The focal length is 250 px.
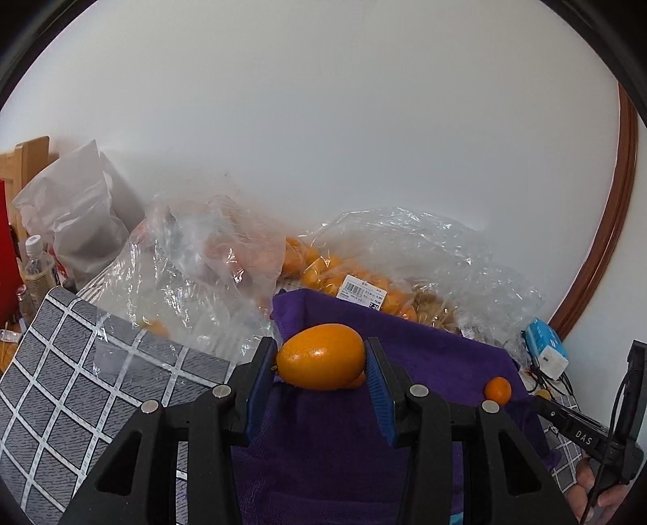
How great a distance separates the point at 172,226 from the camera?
224 millimetres

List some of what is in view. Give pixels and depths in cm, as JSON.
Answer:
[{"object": "oval orange fruit", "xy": [322, 356], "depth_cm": 10.0}, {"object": "purple towel", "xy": [425, 364], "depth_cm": 26.9}]

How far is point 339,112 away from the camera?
0.303 m

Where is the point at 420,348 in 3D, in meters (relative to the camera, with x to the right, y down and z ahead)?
(0.123, 0.084, 0.278)

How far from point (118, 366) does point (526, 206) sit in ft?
2.090

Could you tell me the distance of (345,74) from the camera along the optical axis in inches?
10.70

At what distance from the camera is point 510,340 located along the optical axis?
0.368 meters

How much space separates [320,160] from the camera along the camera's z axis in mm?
341

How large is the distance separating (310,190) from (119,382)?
1.134 ft

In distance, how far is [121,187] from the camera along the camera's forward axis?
35.6cm

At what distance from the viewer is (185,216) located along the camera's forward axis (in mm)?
234

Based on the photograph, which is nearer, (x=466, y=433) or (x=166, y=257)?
(x=466, y=433)

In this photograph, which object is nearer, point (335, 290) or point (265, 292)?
point (265, 292)

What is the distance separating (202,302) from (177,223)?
0.093 m

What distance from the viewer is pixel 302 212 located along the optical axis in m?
0.379

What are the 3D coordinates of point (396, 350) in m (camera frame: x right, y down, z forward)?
(0.090, 0.082, 0.271)

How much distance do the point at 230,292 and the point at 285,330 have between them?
0.065 m

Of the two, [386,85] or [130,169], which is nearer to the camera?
[386,85]
